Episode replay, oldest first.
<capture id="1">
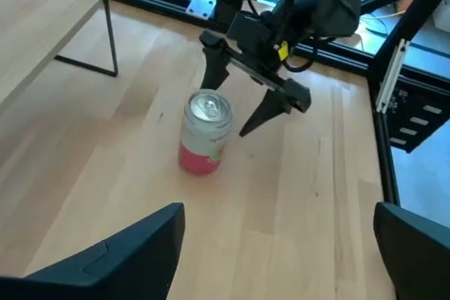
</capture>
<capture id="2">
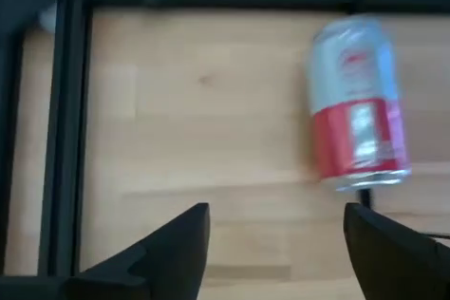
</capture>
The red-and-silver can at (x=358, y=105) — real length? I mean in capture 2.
Measured along its longest side, the red-and-silver can at (x=358, y=105) is about 13.3 cm.

